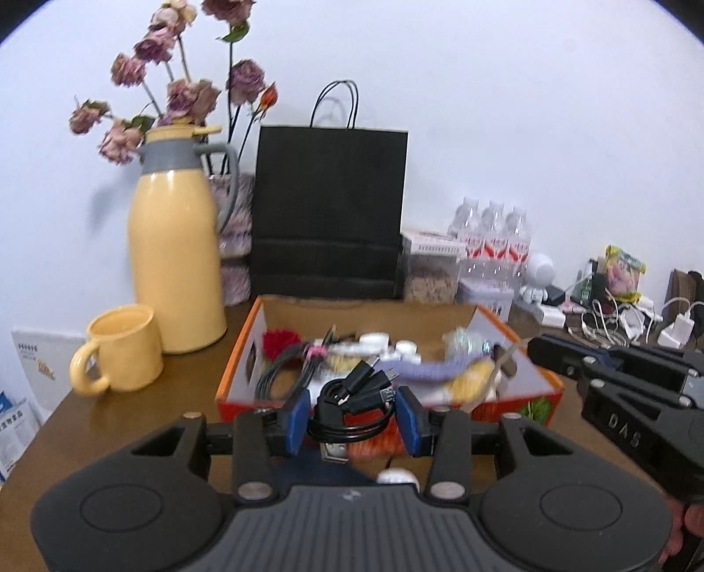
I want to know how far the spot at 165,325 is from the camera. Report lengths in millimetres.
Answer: ~402 millimetres
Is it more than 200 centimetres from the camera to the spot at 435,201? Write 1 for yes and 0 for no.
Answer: 0
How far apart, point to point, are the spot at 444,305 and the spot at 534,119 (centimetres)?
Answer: ~54.0 centimetres
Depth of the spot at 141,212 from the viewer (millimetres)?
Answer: ~347 millimetres
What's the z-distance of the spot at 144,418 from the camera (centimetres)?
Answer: ~30.0 centimetres
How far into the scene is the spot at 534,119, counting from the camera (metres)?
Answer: ~0.573 metres
